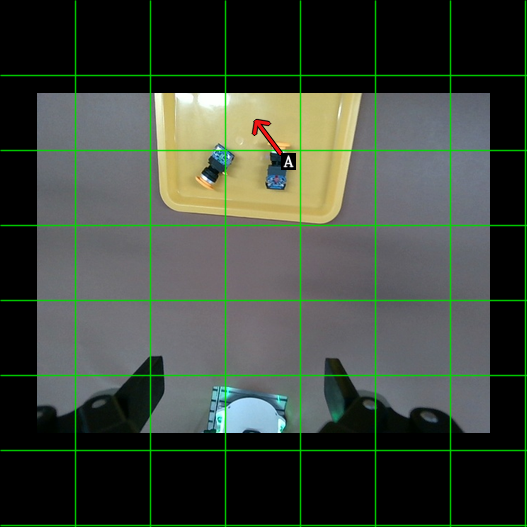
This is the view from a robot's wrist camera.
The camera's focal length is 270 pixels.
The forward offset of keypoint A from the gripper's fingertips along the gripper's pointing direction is 350 millimetres.
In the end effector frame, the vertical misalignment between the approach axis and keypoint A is 272 millimetres up.
